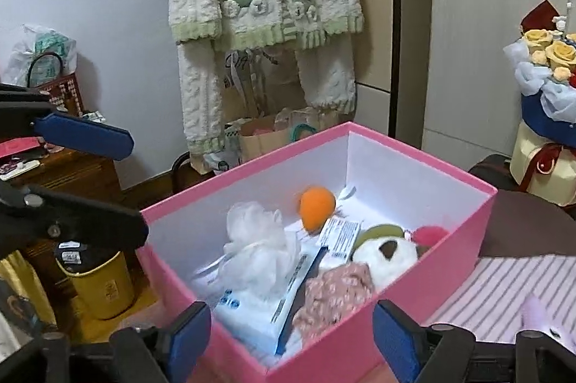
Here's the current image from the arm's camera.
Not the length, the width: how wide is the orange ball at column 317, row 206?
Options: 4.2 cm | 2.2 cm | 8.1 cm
4.2 cm
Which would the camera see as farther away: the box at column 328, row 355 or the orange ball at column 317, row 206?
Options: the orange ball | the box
the orange ball
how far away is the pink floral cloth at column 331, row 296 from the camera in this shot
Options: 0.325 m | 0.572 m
0.325 m
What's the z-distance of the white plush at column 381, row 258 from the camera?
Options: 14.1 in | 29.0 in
14.1 in
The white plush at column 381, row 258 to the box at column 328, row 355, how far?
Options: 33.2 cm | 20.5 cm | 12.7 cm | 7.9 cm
12.7 cm
